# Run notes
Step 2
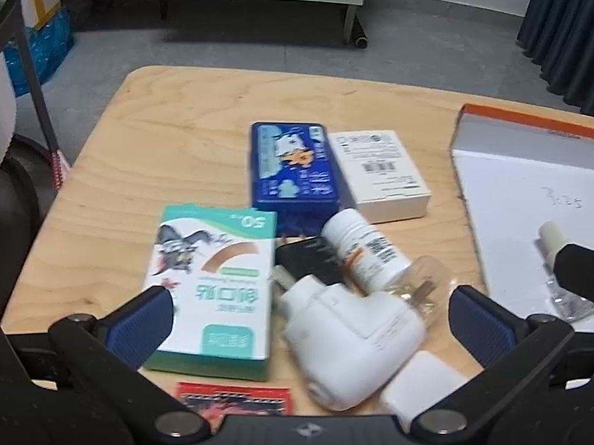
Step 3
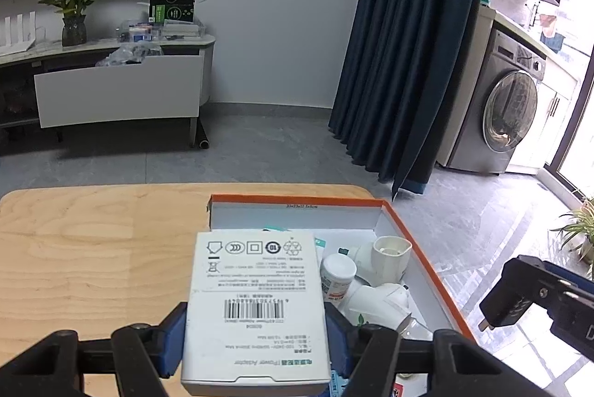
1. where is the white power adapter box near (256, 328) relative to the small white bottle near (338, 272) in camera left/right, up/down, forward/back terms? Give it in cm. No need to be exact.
Left 7 centimeters, down 0 centimeters, back 18 centimeters
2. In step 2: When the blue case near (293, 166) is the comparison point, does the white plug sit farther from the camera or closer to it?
Closer
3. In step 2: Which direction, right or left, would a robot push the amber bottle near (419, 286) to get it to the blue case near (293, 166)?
Left
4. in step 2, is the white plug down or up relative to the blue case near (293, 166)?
Down
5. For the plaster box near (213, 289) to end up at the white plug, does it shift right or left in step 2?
Right
